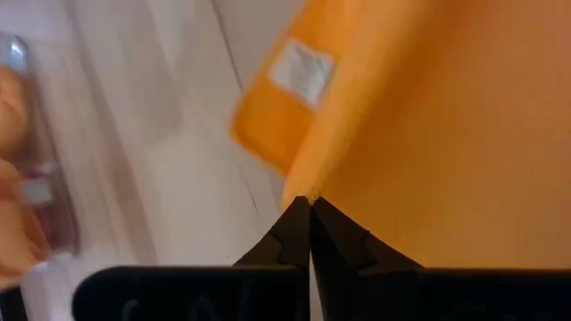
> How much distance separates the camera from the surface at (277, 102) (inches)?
It's roughly 5.3 in from the lens.
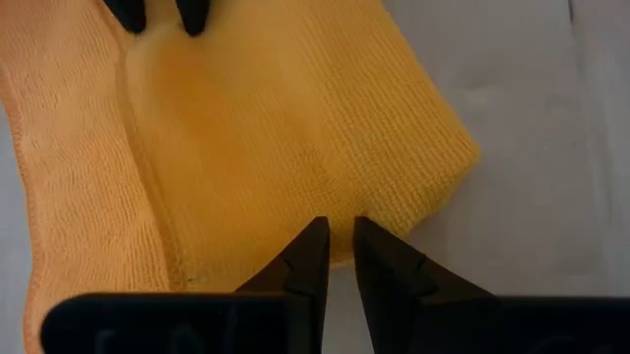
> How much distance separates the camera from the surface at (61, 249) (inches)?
It's roughly 5.1 in from the lens.
